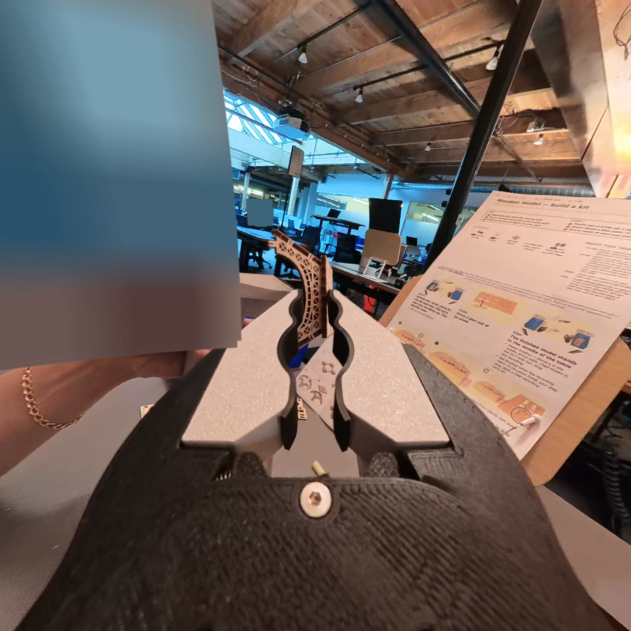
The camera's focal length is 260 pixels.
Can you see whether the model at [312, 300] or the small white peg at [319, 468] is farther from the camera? small white peg
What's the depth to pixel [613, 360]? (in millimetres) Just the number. 320
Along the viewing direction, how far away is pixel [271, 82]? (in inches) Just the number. 193.1
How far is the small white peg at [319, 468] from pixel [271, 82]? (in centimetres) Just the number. 645.4
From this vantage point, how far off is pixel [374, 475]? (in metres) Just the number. 0.056
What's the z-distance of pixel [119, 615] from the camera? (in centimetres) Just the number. 3.8
